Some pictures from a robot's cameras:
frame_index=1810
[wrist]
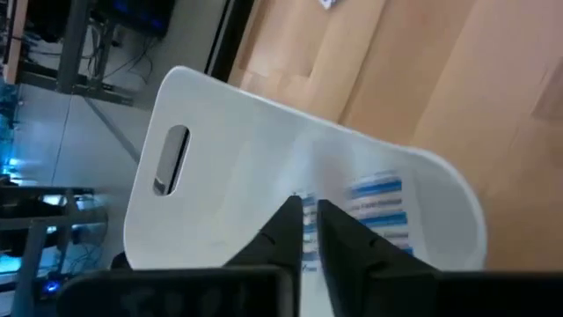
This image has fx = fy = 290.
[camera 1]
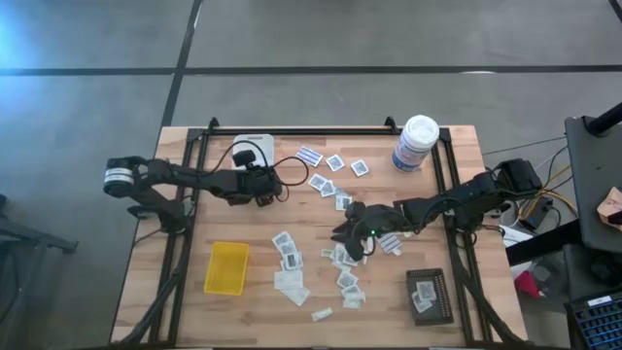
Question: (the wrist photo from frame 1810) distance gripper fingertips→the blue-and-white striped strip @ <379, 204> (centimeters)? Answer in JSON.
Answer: {"result_cm": 7.0}

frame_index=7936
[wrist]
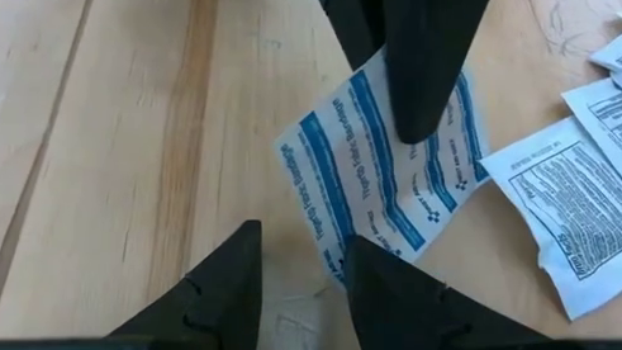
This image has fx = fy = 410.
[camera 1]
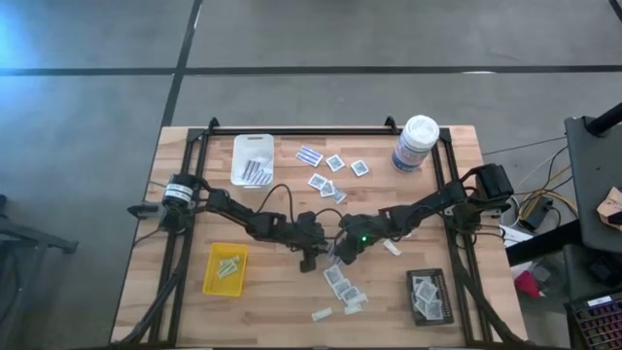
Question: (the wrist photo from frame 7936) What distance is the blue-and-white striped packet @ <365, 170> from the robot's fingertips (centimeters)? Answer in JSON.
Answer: {"result_cm": 2.9}

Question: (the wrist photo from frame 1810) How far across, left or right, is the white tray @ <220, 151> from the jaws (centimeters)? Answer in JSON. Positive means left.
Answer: {"left_cm": 6.1}

